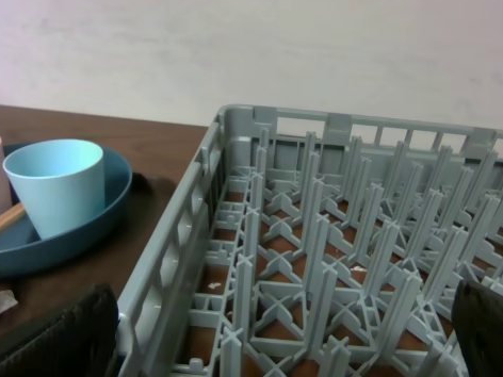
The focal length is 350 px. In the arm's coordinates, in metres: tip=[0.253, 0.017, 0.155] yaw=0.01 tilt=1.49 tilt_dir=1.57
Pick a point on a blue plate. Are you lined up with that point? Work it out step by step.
Blue plate: pixel (16, 255)
Where the gripper would land if it went straight down: below the image
Gap right in the image ≈ -0.194 m
Gap up in the image ≈ 0.135 m
Image right, in the arm's axes = (cos(yaw), sin(yaw)) = (cos(0.01), sin(0.01)) = (1.000, 0.010)
Image up, in the arm's axes = (-sin(yaw), cos(yaw)) = (-0.010, 1.000)
Move = gap right × image right + gap up × image up = -0.194 × (1.000, 0.010) + 0.135 × (-0.010, 1.000) = (-0.195, 0.133) m
New position = tip + move = (0.253, 0.017) + (-0.195, 0.133) = (0.058, 0.150) m
Length of the move = √((-0.195)² + 0.133²) = 0.236 m
Lined up (within 0.02 m)? 0.236 ≥ 0.02, so no
